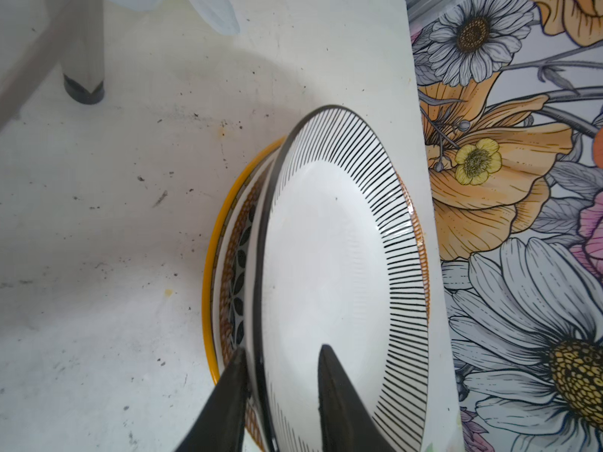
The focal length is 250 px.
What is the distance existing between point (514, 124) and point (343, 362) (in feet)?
1.212

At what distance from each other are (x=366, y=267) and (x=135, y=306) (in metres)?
0.173

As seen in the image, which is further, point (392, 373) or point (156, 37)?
point (392, 373)

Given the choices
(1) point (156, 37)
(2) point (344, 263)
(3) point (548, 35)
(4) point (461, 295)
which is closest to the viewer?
(1) point (156, 37)

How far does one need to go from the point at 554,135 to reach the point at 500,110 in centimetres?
6.6

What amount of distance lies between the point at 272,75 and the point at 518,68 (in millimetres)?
343

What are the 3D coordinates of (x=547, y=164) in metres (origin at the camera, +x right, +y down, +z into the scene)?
(0.305, -0.073, 0.337)

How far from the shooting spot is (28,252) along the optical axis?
105mm

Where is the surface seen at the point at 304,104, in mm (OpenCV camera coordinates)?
(2, -101, 222)

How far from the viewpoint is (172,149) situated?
0.148 meters

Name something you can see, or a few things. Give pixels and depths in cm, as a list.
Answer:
- striped plate (323,274): 19.2 cm
- leaf-patterned plate (236,282): 10.5 cm

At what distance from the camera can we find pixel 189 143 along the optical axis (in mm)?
154

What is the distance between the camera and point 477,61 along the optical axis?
1.223 feet

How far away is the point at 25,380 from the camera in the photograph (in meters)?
0.103

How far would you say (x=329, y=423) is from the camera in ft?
0.247

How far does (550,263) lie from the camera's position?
0.348 metres

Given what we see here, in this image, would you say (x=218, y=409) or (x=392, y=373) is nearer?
(x=218, y=409)

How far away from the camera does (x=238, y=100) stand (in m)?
0.180
